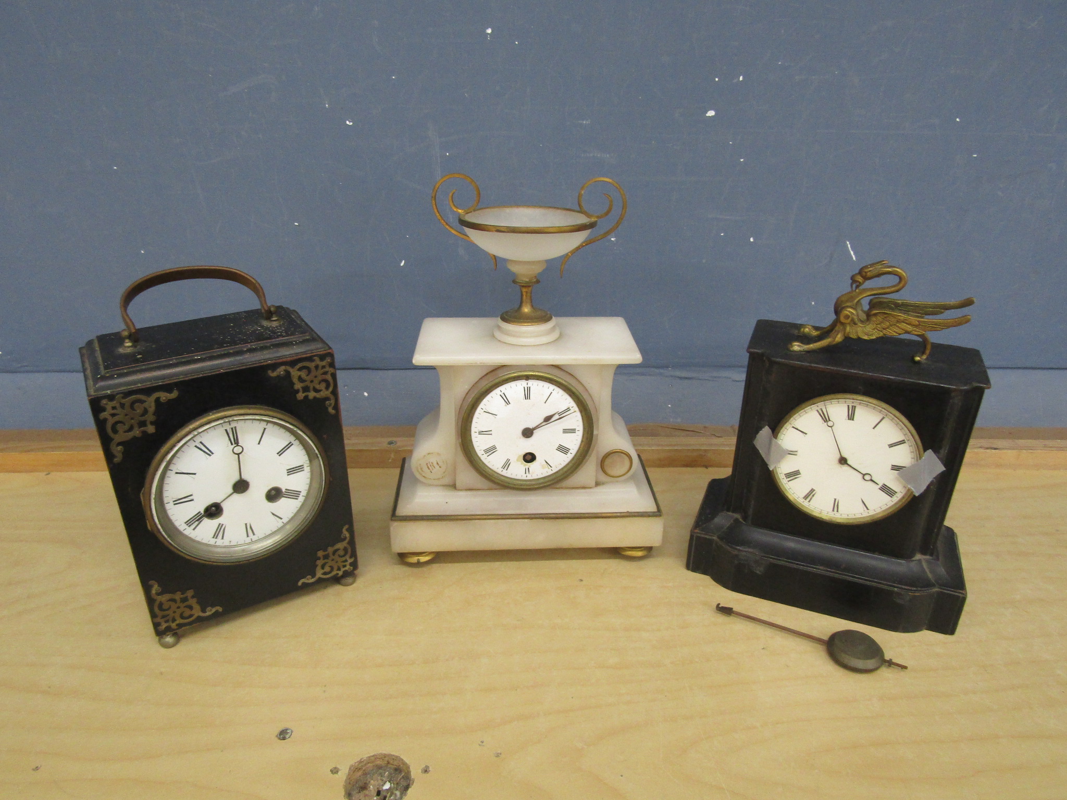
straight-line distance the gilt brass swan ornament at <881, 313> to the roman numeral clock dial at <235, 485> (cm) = 44
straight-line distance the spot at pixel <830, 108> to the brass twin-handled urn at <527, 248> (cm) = 31
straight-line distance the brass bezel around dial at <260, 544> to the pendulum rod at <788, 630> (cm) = 36
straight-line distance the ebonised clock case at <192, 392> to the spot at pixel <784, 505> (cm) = 40
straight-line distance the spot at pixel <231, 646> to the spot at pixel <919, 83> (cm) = 67
